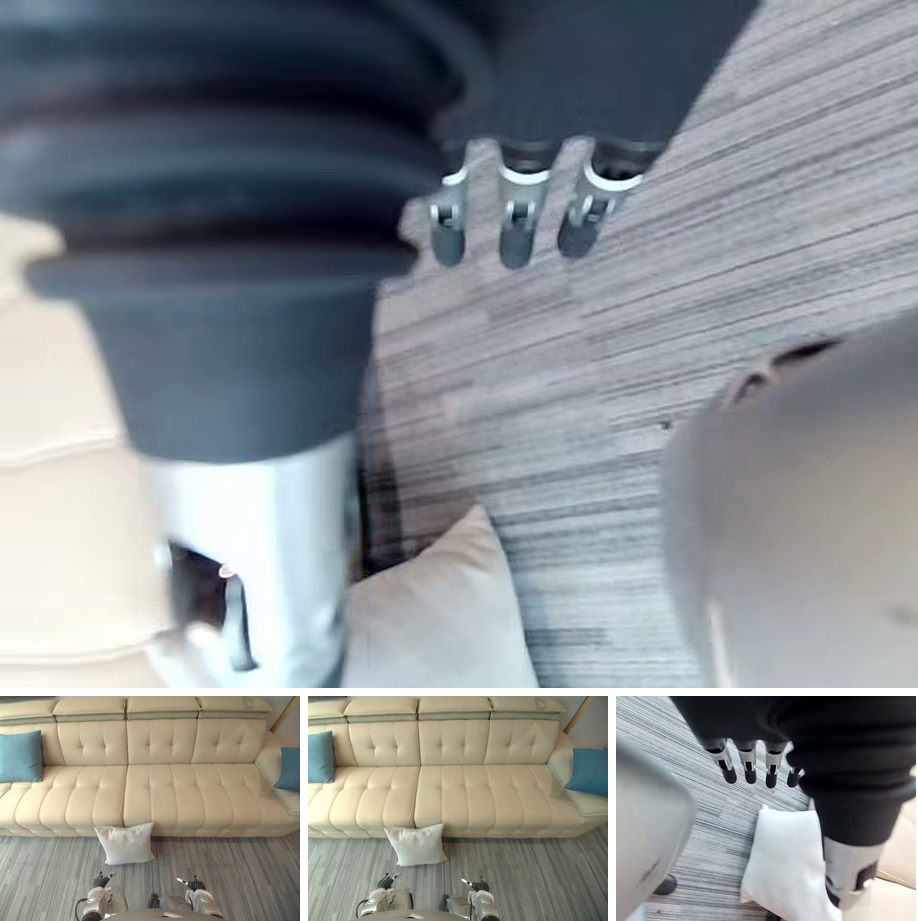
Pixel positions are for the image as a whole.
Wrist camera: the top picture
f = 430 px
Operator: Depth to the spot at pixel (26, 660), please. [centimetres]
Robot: approx. 37.3 cm
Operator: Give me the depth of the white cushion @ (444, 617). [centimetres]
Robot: approx. 44.8 cm
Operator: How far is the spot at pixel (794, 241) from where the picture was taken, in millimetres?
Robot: approx. 467 mm
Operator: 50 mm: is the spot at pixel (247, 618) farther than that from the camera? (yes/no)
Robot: yes
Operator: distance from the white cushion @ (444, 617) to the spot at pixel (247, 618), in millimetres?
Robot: approx. 452 mm
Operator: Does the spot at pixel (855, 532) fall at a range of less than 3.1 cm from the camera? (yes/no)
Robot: no
